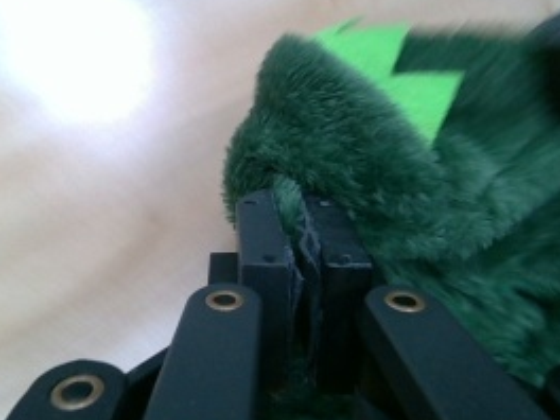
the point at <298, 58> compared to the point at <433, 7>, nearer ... the point at <298, 58>
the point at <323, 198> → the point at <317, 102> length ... 20 mm
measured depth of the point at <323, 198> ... 100 mm
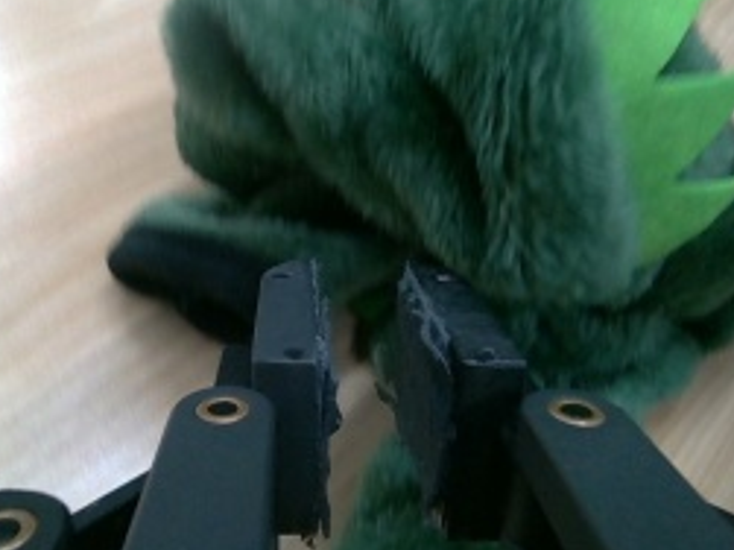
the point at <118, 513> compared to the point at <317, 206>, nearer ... the point at <118, 513>
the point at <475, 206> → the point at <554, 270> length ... 17 mm
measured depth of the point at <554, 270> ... 105 mm
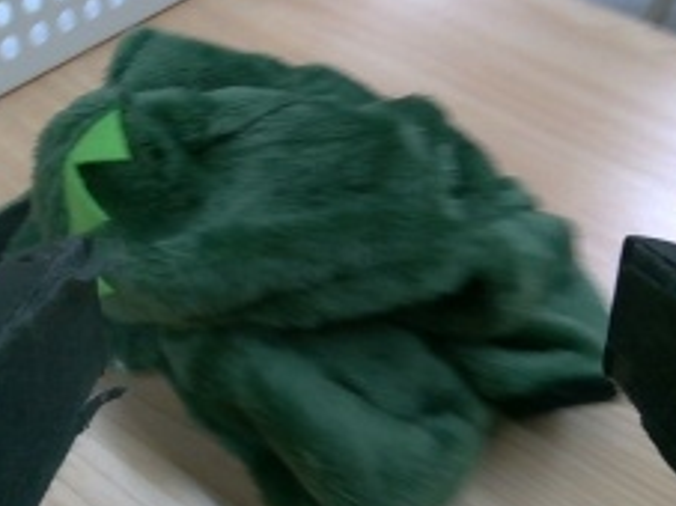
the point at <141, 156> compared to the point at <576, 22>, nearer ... the point at <141, 156>
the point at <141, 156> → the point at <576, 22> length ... 298 mm
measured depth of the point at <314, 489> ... 155 mm
